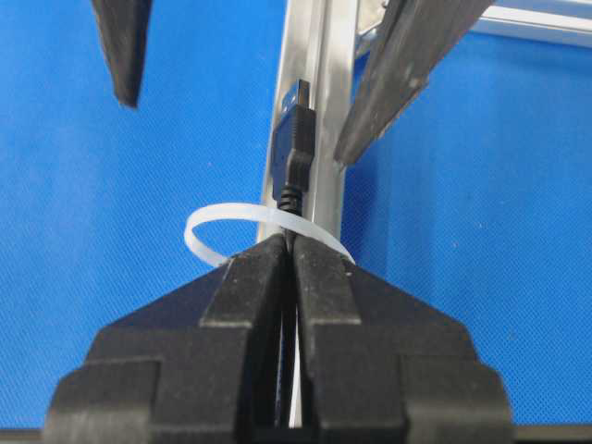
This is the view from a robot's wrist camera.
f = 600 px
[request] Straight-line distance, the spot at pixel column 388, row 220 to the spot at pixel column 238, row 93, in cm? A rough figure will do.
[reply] 9
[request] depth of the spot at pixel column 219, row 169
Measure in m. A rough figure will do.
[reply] 0.25
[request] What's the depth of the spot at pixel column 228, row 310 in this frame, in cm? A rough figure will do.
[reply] 10
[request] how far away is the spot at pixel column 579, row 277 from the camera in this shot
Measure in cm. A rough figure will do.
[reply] 24
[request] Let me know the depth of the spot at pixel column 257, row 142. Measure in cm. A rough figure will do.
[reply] 26
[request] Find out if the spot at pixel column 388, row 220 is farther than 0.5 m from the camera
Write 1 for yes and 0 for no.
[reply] 0
